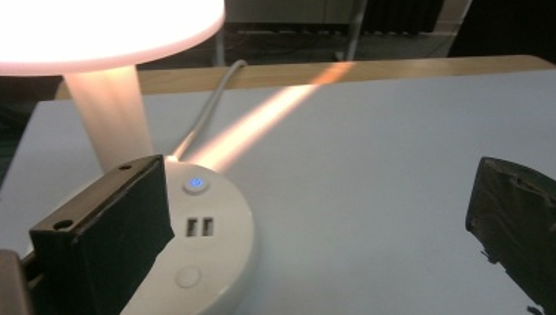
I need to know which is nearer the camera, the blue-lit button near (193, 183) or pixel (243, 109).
The blue-lit button near (193, 183)
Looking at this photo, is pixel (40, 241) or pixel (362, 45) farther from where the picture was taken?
Pixel (362, 45)
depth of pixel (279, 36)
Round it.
201 cm
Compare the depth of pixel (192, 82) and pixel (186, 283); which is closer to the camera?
Pixel (186, 283)
